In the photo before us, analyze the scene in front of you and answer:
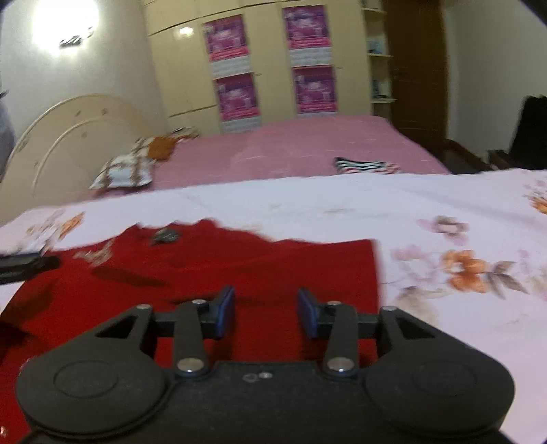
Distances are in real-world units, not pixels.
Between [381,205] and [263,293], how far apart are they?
0.19 metres

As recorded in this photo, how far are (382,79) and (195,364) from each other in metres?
3.19

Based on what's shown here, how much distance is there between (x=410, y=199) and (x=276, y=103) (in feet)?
7.61

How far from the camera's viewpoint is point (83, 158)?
127.8 centimetres

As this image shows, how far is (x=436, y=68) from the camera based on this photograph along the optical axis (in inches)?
83.08

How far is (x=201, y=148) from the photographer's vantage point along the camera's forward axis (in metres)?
1.74

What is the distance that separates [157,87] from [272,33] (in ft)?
4.11

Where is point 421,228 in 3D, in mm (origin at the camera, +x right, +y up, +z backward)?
(162, 10, -243)

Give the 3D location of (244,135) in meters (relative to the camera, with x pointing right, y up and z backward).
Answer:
(-0.202, 0.786, -1.863)

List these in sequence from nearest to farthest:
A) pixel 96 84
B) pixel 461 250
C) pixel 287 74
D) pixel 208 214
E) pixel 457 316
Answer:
1. pixel 457 316
2. pixel 461 250
3. pixel 208 214
4. pixel 96 84
5. pixel 287 74

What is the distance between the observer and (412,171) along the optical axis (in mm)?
851

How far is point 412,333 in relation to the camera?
0.249ft

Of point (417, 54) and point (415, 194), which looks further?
point (417, 54)

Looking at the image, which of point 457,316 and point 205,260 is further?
point 205,260

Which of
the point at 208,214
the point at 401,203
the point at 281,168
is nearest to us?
the point at 401,203

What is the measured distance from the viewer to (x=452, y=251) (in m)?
0.21

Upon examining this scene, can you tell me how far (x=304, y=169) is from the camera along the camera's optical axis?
3.187ft

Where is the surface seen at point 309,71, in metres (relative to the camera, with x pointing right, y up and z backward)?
(0.357, 1.543, -2.012)

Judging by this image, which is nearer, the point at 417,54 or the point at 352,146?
the point at 352,146

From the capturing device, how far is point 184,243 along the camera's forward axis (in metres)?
0.27

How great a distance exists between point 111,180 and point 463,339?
4.936 ft

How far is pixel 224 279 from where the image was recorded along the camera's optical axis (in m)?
0.19

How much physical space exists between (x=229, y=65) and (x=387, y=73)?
5.728 feet
